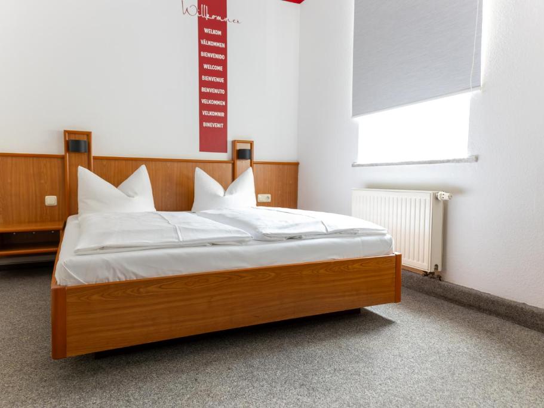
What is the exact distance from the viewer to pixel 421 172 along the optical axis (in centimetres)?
275

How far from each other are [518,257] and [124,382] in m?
2.18

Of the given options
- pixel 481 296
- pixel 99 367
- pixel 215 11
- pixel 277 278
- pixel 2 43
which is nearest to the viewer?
pixel 99 367

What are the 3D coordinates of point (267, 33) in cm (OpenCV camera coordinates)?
(-5, -194, 418)

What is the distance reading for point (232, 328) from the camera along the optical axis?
1938 mm

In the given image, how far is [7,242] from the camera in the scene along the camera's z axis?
122 inches

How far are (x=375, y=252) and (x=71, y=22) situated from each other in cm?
330

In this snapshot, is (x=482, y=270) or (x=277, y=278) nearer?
(x=277, y=278)

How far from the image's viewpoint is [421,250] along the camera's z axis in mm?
2615

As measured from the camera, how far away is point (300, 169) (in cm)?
443

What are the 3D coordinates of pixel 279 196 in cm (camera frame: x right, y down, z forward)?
(9, -9, 439)

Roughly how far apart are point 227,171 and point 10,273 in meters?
2.19

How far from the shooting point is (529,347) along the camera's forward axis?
1829mm

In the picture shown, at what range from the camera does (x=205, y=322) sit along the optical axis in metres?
1.71

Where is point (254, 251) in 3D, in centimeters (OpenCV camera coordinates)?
(-9, 24, 185)

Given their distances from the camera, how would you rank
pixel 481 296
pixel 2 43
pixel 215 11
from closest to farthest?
pixel 481 296, pixel 2 43, pixel 215 11

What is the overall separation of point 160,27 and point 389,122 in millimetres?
2410

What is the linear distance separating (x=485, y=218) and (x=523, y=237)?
25 cm

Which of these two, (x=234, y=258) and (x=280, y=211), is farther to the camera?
(x=280, y=211)

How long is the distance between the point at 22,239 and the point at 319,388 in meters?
2.97

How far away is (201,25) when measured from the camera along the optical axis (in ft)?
12.5

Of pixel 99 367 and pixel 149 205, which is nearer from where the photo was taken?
pixel 99 367

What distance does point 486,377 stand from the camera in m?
1.55
